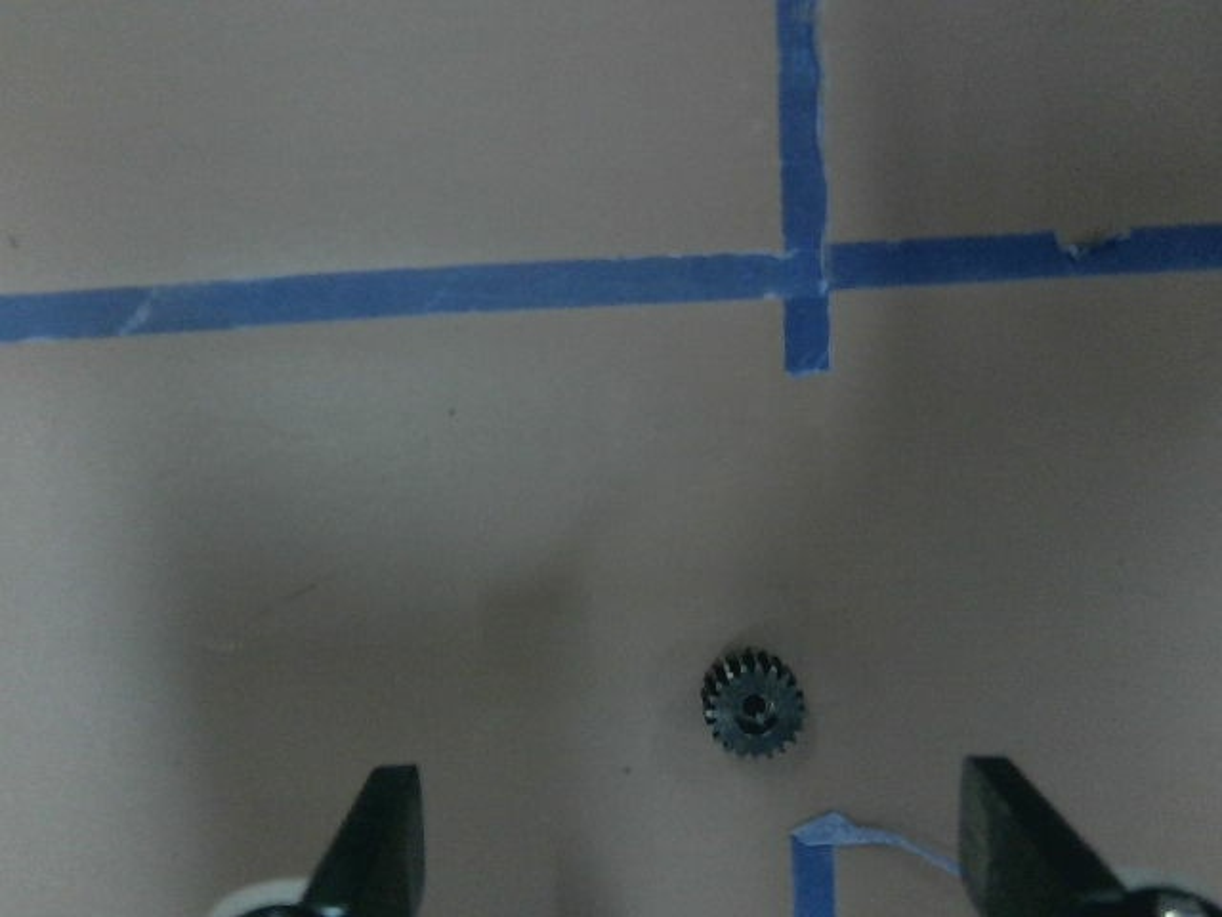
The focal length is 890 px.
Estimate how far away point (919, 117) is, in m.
0.186
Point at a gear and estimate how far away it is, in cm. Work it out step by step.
Position in the image: (753, 698)
Endpoints: (727, 654), (776, 752)
Apparent size = sqrt((776 - 727)^2 + (752 - 654)^2) = 110 px
Actual size ≈ 2.3 cm
Depth = focal length * actual size / apparent size = 890 * 2.3 / 110 = 18.6 cm
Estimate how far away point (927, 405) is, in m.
0.193
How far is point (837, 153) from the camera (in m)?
0.186
